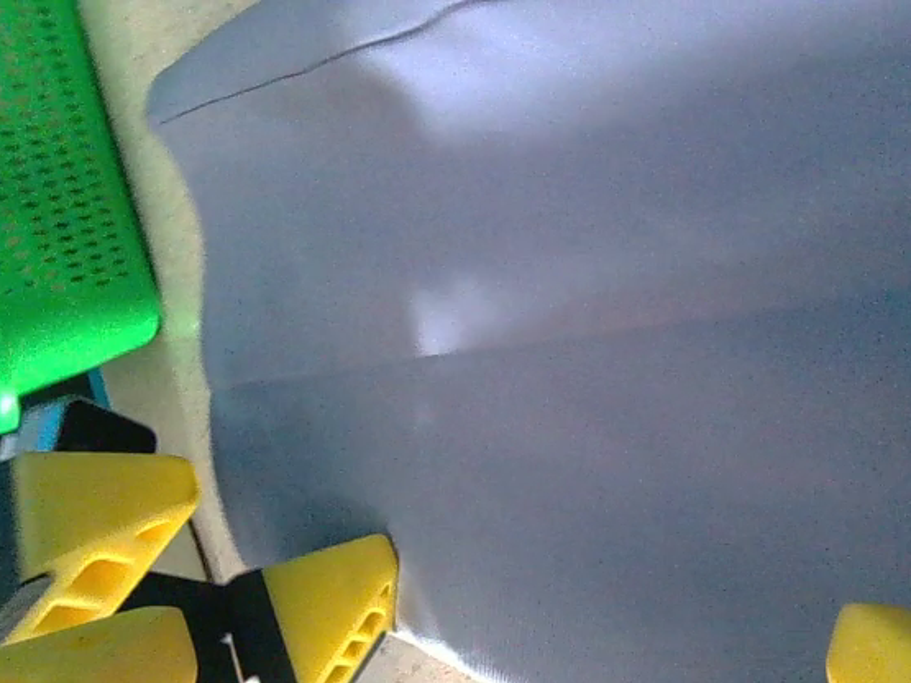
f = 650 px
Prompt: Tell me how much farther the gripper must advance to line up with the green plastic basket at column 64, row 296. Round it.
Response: 27 cm

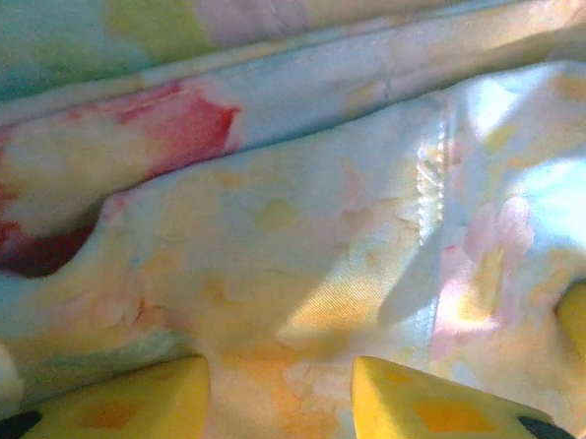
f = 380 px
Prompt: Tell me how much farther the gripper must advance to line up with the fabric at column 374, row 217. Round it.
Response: 2 cm

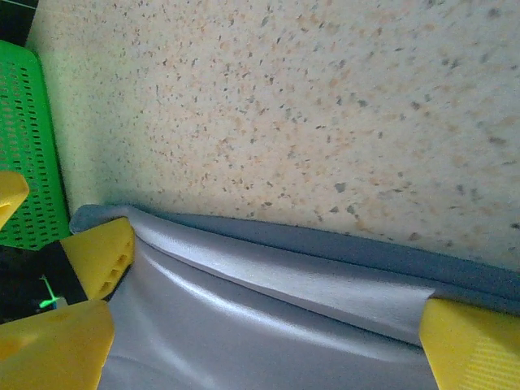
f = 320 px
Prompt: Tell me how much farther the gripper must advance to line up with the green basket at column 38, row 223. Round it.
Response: 24 cm

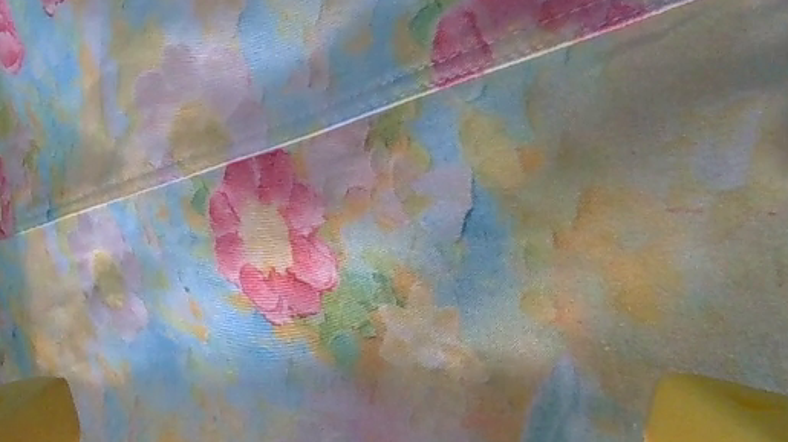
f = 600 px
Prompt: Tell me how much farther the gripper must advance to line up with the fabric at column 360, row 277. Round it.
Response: 6 cm

